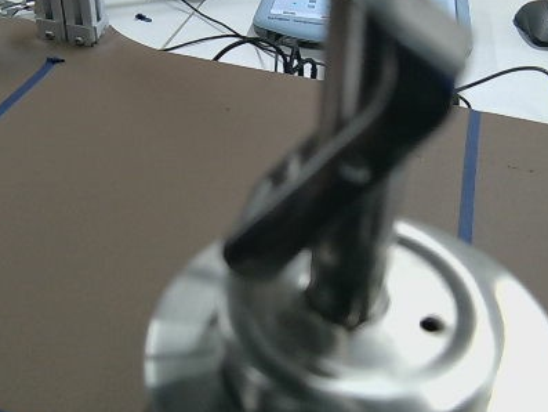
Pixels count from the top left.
(1) How far into the scene is the point at x=388, y=105, counting from the camera (centimeters)? Number only.
Solution: 13.1
(2) Any idea how far the point at x=207, y=270 is from the point at x=131, y=216 (centimeters)? Number only.
Solution: 26.5
(3) Which is the more faraway one, the point at x=131, y=216 or the point at x=207, y=270?
Solution: point at x=131, y=216
(4) From this vantage point, how far off is the point at x=438, y=390 (centimeters)? Number only.
Solution: 16.8
(5) How much is the distance from the point at x=297, y=210 to the point at x=29, y=358 (centimeters)? Number only.
Solution: 27.5
(6) Determine whether the point at x=297, y=210 is positioned farther from the camera than the point at x=29, y=358. Reply YES or NO.
Solution: NO.
